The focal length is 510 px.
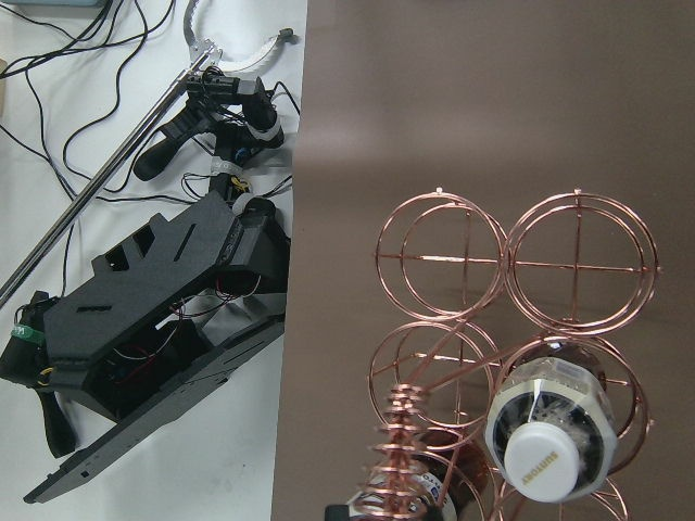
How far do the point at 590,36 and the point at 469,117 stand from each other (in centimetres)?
12.9

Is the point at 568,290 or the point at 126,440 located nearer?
the point at 568,290

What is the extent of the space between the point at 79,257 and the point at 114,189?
11.6cm

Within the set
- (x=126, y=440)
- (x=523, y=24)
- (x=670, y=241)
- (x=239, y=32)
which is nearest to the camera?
(x=670, y=241)

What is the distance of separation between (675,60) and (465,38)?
0.19m

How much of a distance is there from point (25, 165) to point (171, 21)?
12.89 inches

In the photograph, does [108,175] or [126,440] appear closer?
[126,440]

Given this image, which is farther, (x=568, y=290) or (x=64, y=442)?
(x=64, y=442)

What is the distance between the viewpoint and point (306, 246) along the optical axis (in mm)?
541

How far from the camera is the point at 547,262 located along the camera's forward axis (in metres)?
0.47

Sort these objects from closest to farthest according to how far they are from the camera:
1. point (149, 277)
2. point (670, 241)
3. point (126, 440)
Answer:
point (670, 241)
point (149, 277)
point (126, 440)

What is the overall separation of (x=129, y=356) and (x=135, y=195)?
0.25 m

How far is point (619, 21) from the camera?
461mm

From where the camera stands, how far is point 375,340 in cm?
51.6

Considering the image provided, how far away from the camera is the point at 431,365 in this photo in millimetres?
497

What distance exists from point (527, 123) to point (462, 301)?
0.18 m

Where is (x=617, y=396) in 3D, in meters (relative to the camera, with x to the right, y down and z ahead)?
(0.239, 0.119, 0.448)

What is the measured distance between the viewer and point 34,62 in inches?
31.31

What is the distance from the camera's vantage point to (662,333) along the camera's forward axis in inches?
17.32

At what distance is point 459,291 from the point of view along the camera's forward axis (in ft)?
1.62

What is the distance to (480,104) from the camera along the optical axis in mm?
495

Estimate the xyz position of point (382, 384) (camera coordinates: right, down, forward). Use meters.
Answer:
(0.035, 0.123, 0.511)

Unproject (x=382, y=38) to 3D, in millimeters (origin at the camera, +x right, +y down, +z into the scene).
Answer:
(36, -235, 527)
